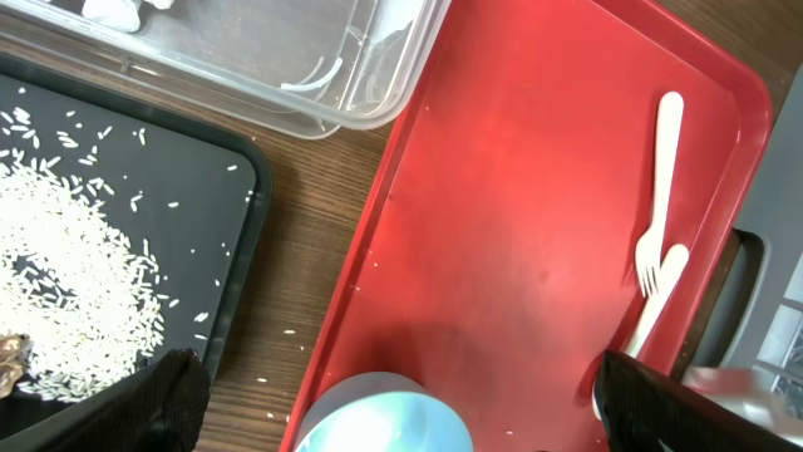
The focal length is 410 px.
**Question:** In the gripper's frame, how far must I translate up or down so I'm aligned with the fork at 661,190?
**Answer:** Shift 4.0 cm down.

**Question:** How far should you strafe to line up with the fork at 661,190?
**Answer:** My estimate is 20.1 cm right.

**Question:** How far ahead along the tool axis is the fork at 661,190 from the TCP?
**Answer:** About 22.5 cm along the axis.

